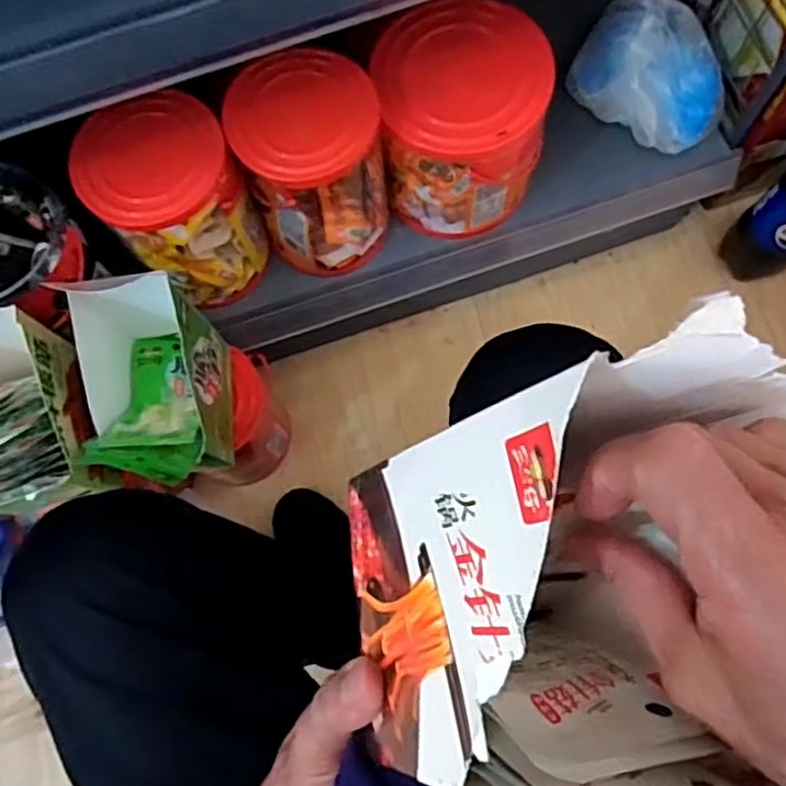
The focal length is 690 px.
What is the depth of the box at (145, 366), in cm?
61.2
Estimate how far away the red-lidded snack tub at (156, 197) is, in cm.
66.5
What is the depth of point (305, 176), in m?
0.612
